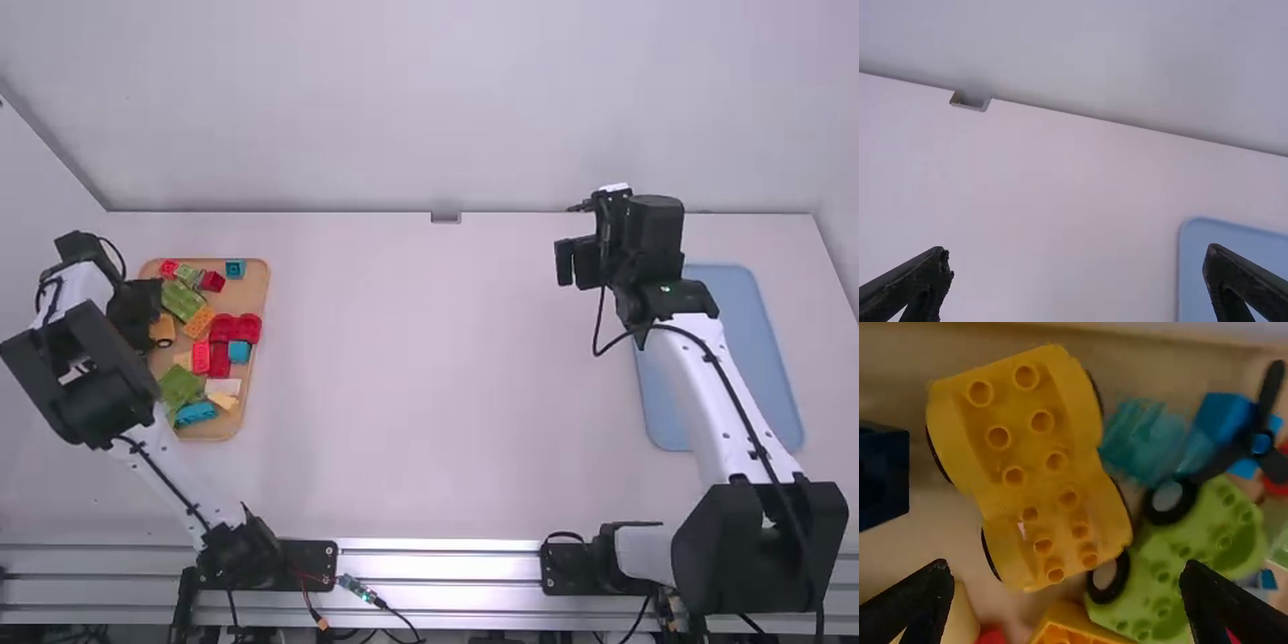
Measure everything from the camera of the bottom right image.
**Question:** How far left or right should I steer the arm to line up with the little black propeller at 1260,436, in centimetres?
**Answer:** 8.7 centimetres to the right

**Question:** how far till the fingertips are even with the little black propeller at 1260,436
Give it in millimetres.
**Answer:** 48 millimetres

